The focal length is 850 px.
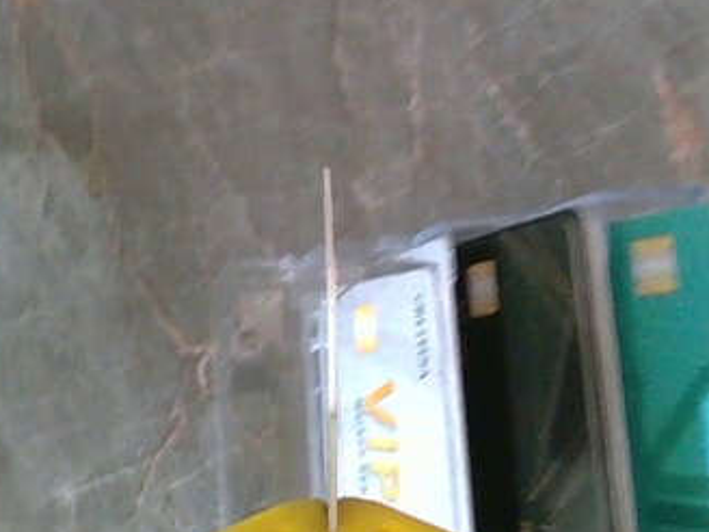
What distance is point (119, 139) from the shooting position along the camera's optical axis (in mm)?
251

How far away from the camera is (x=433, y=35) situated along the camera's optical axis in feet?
0.86

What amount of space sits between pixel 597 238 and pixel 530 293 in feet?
0.06

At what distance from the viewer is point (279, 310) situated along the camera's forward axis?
24.8 centimetres

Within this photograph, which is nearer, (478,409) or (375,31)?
(478,409)

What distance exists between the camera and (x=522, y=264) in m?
0.17

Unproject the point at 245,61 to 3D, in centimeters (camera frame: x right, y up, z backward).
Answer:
(-3.4, 6.3, -25.7)

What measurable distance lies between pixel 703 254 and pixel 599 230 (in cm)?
1.9

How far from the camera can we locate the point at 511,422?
174 millimetres

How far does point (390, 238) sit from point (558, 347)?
9.8 centimetres

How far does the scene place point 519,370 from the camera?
0.563 ft

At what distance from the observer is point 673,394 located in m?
0.16

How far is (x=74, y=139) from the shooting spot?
250mm

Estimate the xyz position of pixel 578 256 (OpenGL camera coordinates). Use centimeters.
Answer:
(4.2, 0.2, -16.0)

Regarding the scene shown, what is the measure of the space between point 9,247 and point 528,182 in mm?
156

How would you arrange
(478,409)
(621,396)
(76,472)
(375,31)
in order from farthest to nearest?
1. (375,31)
2. (76,472)
3. (478,409)
4. (621,396)

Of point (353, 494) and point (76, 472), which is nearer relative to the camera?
point (353, 494)

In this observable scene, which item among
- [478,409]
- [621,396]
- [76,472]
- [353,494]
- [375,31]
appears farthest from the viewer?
[375,31]

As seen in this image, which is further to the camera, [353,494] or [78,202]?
[78,202]

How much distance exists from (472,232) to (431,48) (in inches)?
3.89

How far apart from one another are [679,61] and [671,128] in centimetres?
2.3

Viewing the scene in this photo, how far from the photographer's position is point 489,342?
0.587 feet

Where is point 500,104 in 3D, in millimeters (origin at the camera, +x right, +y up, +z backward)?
(45, 50, -262)
